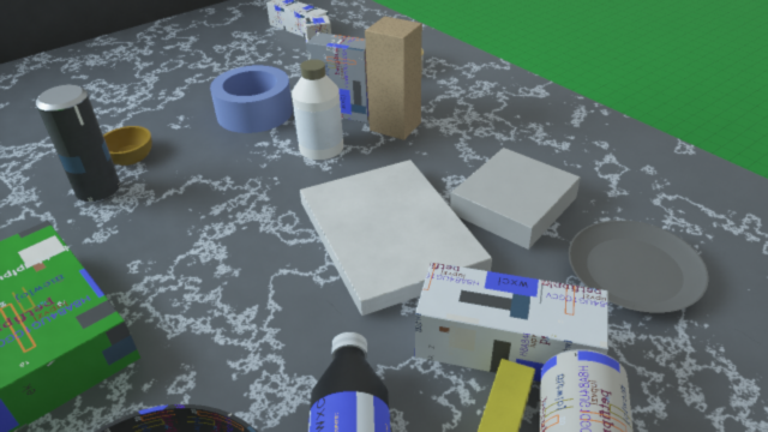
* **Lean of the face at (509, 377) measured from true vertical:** 90°
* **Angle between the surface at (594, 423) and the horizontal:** 0°
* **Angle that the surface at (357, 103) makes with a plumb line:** 0°
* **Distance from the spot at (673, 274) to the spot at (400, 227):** 28.2 centimetres
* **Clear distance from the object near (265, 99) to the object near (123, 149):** 9.5 centimetres
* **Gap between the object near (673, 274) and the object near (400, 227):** 7.9 centimetres
